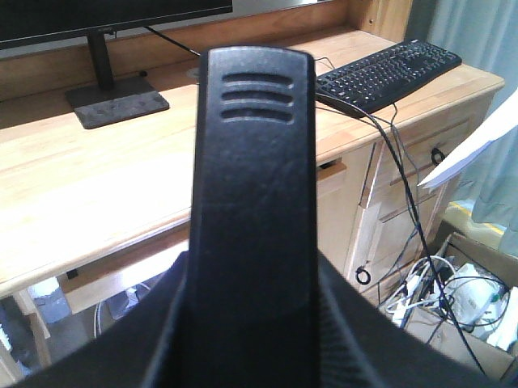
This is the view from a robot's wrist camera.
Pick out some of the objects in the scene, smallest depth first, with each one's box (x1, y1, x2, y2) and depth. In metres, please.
black monitor: [0, 0, 232, 129]; 0.639 m
black keyboard: [316, 40, 461, 117]; 0.856 m
cardboard box: [405, 234, 518, 381]; 1.274 m
blue curtain: [407, 0, 518, 255]; 1.315 m

